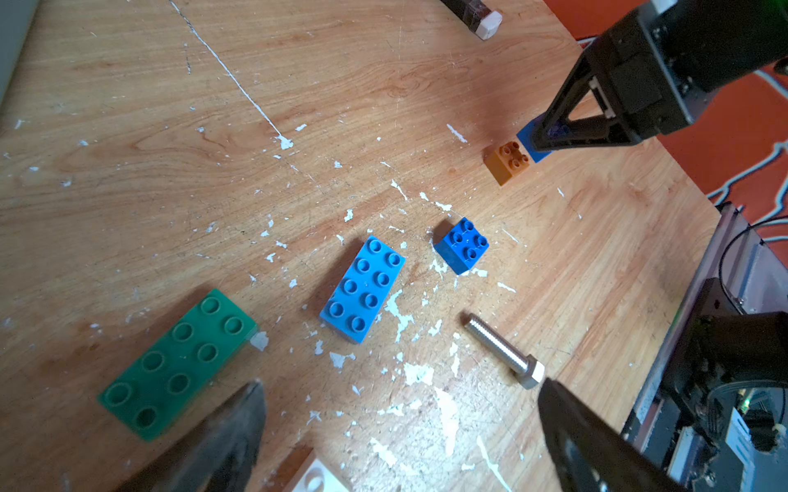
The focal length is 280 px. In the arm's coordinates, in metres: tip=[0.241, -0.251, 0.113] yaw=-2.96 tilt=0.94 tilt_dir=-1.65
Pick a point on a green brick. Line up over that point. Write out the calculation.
Green brick: pixel (179, 362)
Spot straight below the gripper: (347, 384)
Gap right in the picture ≈ -0.091 m
Gap up in the picture ≈ 0.011 m
Picture right, in the arm's axes = (cos(yaw), sin(yaw)) = (cos(-2.96), sin(-2.96)) = (-0.984, -0.181)
Picture up, in the arm's axes = (-sin(yaw), cos(yaw)) = (0.181, -0.984)
Move = gap right * picture right + gap up * picture up = -0.091 * (-0.984, -0.181) + 0.011 * (0.181, -0.984) = (0.092, 0.006) m
New position = tip + move = (0.241, -0.251) + (0.092, 0.006) = (0.333, -0.245) m
Length of the move = sqrt(0.092^2 + 0.006^2) = 0.092 m
Lined up to begin with (within 0.02 m)? 0.092 >= 0.02, so no
